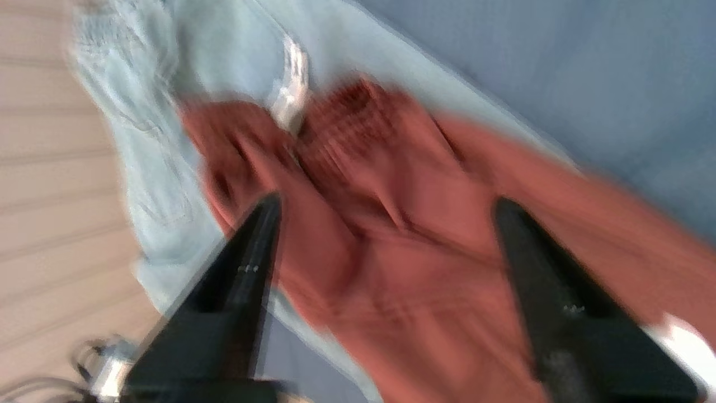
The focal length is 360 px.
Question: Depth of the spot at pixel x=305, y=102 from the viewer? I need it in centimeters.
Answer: About 32.5 cm

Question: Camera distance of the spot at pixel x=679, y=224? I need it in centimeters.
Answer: About 22.6 cm

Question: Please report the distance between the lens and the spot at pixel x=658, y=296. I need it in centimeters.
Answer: About 23.2 cm

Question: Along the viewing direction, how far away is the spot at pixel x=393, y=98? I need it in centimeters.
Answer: About 29.0 cm

